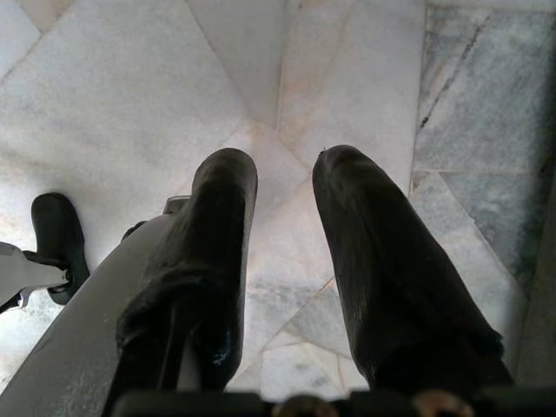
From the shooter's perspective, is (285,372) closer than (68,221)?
No

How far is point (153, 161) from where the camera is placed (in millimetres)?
602

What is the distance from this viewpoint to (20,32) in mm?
574

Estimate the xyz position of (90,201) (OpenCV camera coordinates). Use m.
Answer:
(-0.324, -0.003, 0.605)

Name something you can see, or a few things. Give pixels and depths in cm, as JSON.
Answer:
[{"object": "pale tiled floor", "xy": [112, 96], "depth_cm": 58.7}]

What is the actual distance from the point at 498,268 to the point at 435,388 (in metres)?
0.747

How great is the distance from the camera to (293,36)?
1.980 feet

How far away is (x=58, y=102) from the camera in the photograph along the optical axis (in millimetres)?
583

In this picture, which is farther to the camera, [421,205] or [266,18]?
[421,205]

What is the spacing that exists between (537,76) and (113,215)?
806 mm

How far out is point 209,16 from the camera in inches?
23.20

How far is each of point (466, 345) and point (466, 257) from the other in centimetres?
70.3

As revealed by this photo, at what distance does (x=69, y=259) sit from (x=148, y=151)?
0.727 feet

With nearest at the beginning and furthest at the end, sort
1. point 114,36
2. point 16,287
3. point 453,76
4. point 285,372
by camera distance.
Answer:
1. point 16,287
2. point 114,36
3. point 453,76
4. point 285,372

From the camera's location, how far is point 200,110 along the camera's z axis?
0.599 metres

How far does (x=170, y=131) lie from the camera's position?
59.8 cm

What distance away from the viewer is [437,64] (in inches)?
24.77

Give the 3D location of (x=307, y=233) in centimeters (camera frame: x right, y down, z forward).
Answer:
(5.3, 5.4, 65.1)
